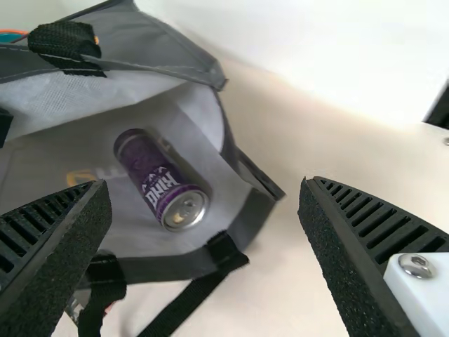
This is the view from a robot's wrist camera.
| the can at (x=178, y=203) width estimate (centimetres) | 4.9 |
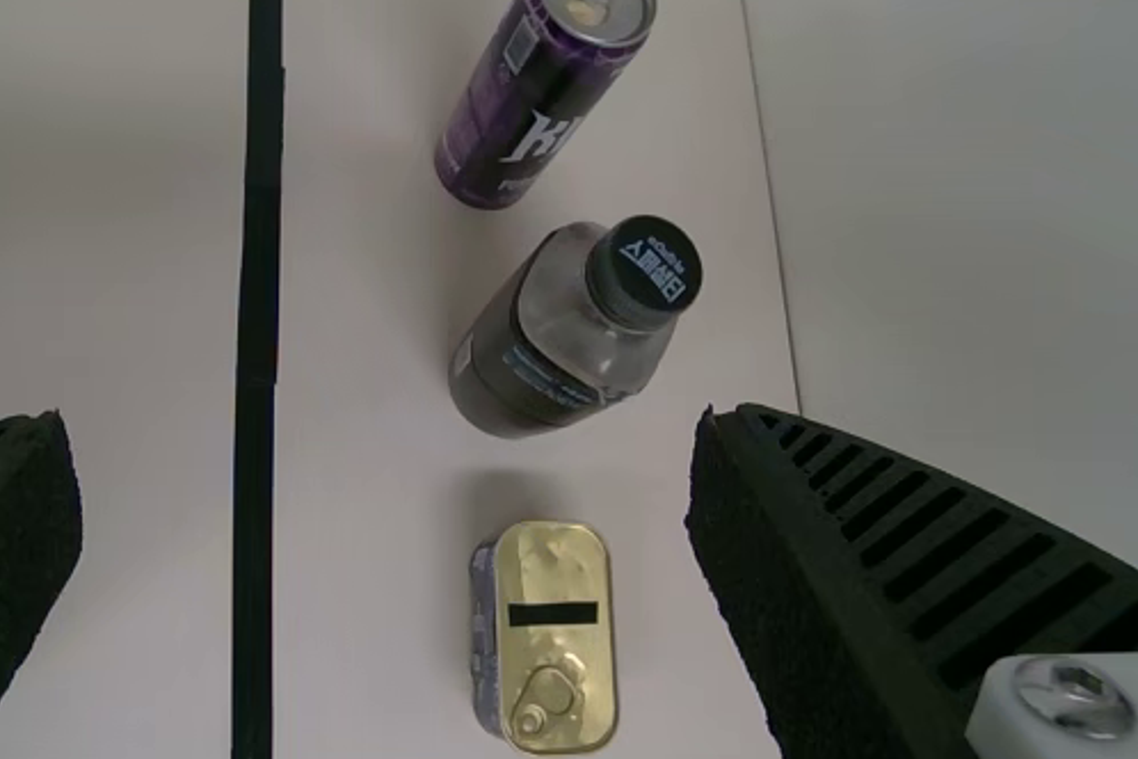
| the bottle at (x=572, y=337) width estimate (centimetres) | 6.9 |
